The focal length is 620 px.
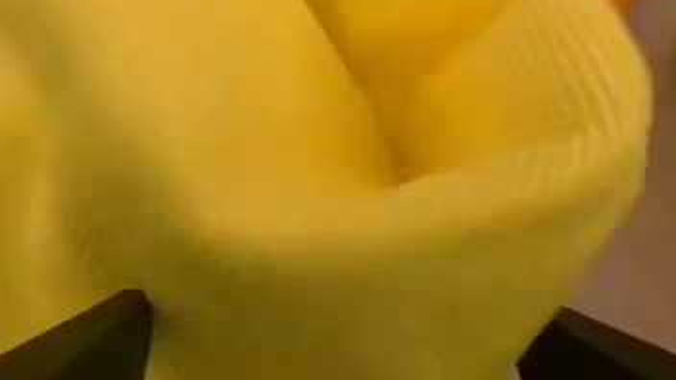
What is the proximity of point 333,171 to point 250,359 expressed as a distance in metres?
0.03

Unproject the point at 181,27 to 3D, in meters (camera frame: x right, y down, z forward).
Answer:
(-0.026, -0.027, 0.103)

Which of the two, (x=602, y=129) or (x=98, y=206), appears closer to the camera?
(x=602, y=129)

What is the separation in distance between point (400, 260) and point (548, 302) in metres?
0.02

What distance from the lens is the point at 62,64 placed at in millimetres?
101

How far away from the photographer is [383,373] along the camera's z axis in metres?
0.09

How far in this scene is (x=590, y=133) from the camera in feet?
0.27

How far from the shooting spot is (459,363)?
0.284ft

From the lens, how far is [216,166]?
0.309 ft

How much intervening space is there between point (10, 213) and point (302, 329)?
0.220 feet

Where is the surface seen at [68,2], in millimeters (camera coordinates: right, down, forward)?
(-44, -31, 99)

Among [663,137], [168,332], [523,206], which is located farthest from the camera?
[663,137]

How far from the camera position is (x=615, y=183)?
81 mm

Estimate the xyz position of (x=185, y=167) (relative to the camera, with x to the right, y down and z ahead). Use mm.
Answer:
(-23, -3, 92)

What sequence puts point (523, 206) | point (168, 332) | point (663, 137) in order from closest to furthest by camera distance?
point (523, 206) → point (168, 332) → point (663, 137)

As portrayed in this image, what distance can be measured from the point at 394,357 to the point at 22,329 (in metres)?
0.07

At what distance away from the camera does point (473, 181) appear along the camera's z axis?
0.08m

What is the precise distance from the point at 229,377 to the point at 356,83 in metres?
0.06

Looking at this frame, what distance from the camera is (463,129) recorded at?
10.0cm

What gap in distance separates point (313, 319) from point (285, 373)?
0.01m

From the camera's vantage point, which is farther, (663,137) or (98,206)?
(663,137)

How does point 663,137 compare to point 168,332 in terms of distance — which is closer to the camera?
point 168,332

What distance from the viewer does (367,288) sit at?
82 mm
